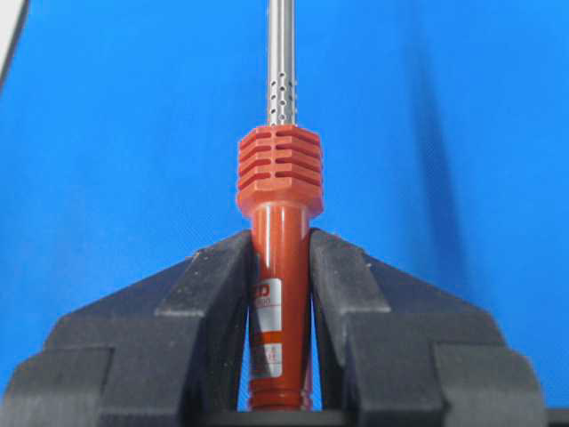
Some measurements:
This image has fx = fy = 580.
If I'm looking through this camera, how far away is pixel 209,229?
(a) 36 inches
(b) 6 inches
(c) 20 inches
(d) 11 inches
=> d
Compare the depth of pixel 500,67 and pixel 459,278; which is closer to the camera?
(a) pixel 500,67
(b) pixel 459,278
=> b
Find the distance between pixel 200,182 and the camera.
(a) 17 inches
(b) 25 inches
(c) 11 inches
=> c
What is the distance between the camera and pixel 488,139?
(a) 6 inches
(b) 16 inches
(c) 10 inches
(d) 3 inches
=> c
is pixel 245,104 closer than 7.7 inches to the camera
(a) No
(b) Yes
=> a
